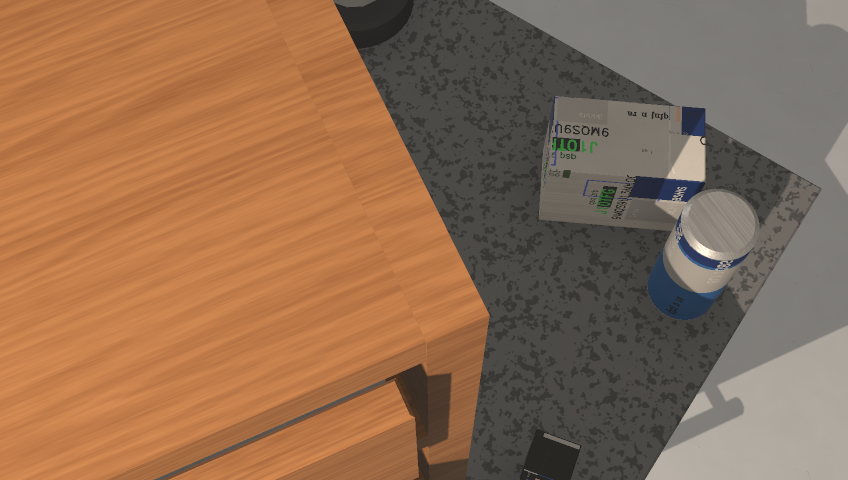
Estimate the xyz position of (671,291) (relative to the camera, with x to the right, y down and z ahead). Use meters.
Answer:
(0.183, 0.038, 0.812)

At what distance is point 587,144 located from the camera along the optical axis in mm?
811

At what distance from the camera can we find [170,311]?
279mm

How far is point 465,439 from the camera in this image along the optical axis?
406 millimetres

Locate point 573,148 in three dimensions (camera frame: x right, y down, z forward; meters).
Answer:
(0.110, -0.067, 0.810)

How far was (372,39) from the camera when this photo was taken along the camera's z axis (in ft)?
3.079

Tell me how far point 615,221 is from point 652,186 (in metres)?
0.070

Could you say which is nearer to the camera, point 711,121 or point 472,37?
point 472,37

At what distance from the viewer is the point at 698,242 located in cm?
73.5

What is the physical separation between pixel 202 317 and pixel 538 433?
48.3cm

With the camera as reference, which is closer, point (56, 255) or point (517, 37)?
point (56, 255)

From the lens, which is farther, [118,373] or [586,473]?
[586,473]

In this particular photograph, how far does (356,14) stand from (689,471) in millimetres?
830

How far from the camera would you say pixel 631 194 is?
828 millimetres

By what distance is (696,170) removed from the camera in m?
0.802

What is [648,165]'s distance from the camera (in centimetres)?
80.4

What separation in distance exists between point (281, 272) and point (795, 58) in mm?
1562
